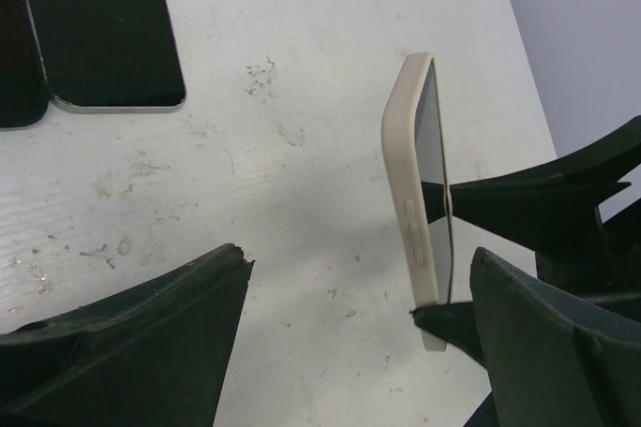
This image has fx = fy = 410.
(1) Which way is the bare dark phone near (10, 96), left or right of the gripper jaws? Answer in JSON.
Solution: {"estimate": "left"}
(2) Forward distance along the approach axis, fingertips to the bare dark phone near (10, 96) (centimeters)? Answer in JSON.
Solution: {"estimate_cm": 8.1}
